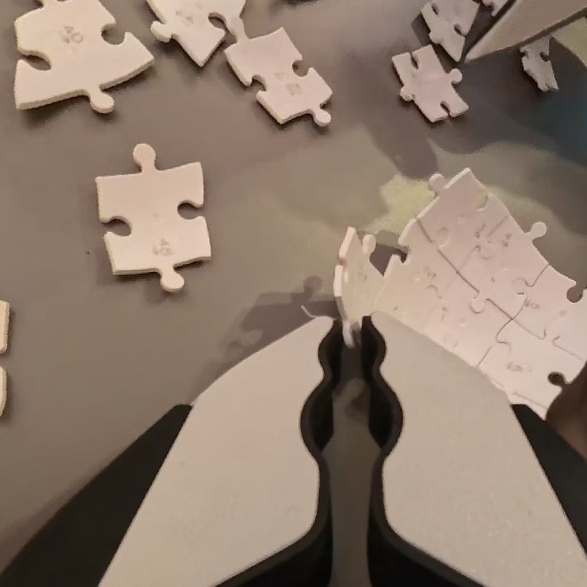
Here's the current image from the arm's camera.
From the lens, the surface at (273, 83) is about 18cm away.
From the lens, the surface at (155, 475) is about 8cm away.
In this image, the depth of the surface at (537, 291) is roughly 18cm.
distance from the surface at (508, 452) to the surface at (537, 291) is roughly 12cm
